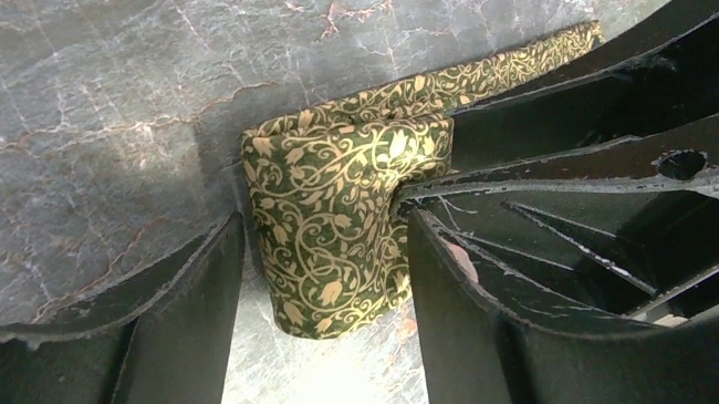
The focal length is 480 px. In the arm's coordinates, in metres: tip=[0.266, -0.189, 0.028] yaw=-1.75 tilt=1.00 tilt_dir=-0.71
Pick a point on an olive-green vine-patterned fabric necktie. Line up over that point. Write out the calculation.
Olive-green vine-patterned fabric necktie: at (330, 155)
Where the gripper would land: (323, 221)
Offset right in the image ~ -0.009 m
Offset up in the image ~ 0.022 m
Image right, in the arm's axes = (cos(yaw), sin(yaw)) = (cos(-1.75), sin(-1.75)) = (-0.178, -0.984)
Image up, in the arm's axes = (-sin(yaw), cos(yaw)) = (0.984, -0.178)
Move = offset right * image right + offset up * image up = -0.009 * (-0.178, -0.984) + 0.022 * (0.984, -0.178) = (0.023, 0.005) m
Target = tip + move = (0.266, -0.189) + (0.023, 0.005) = (0.289, -0.184) m
Distance to move = sqrt(0.023**2 + 0.005**2) = 0.024 m
Already lined up (within 0.02 m)? 0.024 >= 0.02, so no
